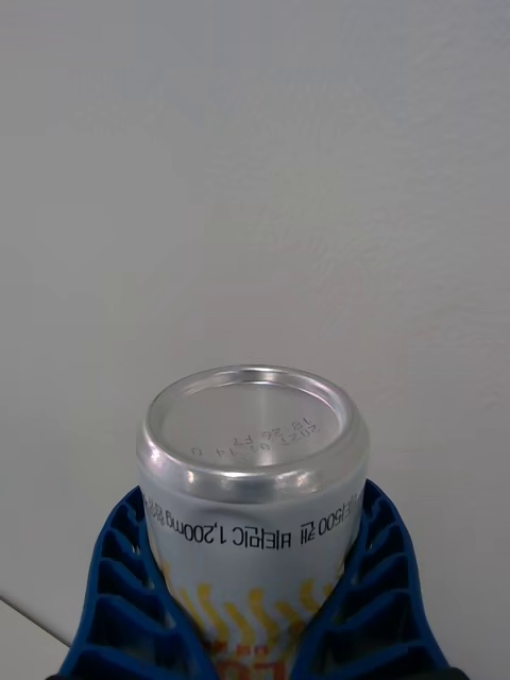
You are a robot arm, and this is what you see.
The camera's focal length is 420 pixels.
The z-distance from the camera to the point at (82,296) is 0.307 m.
The straight-line distance between the point at (417,97) and the point at (94,270) is 0.224 m.
Taking depth into account, the point at (198,215) and the point at (461,81) are 0.146 m apart.
